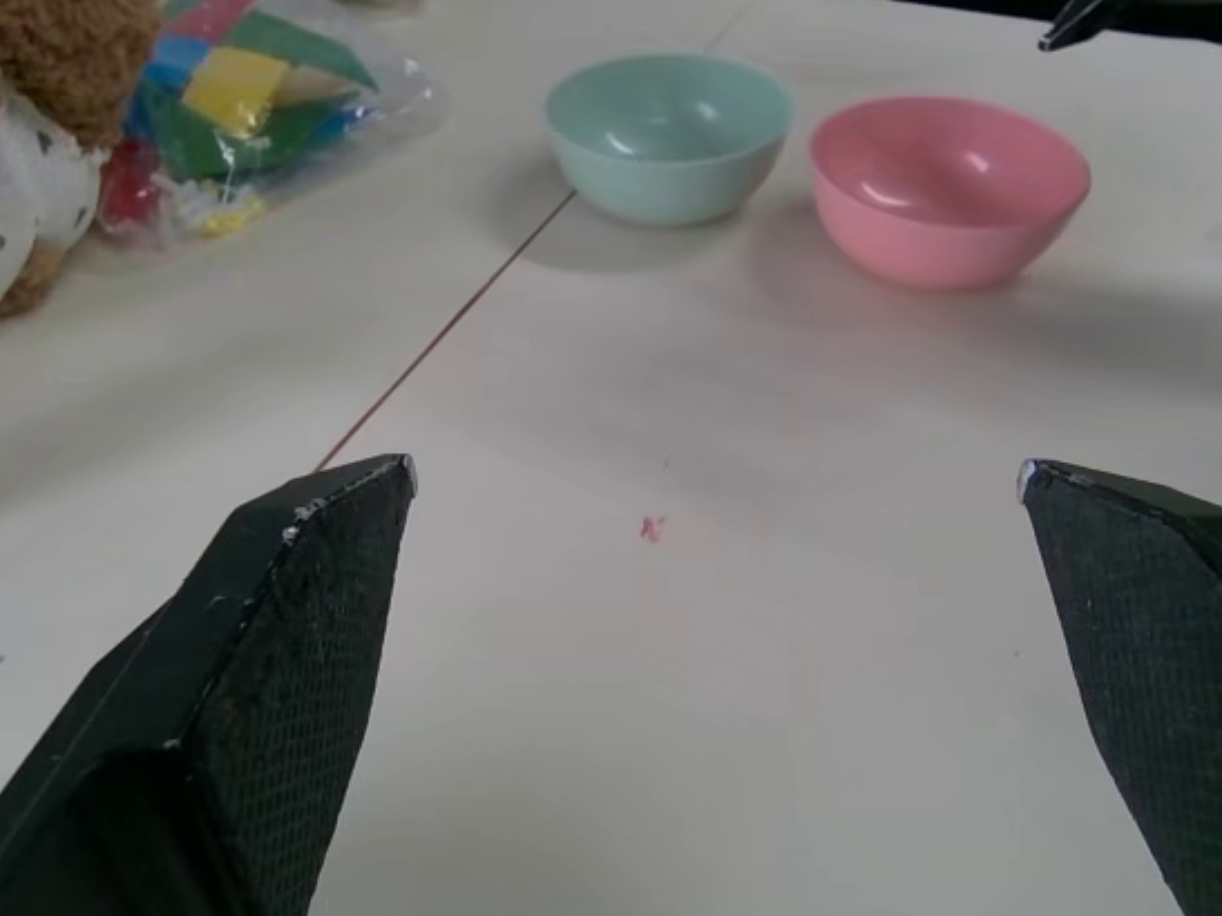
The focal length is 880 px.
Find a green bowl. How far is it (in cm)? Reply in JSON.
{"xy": [666, 132], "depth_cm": 46.7}
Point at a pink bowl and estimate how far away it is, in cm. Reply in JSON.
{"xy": [950, 184], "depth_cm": 43.6}
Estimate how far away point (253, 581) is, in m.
0.067
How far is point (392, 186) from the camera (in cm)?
45.8
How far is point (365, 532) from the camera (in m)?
0.088
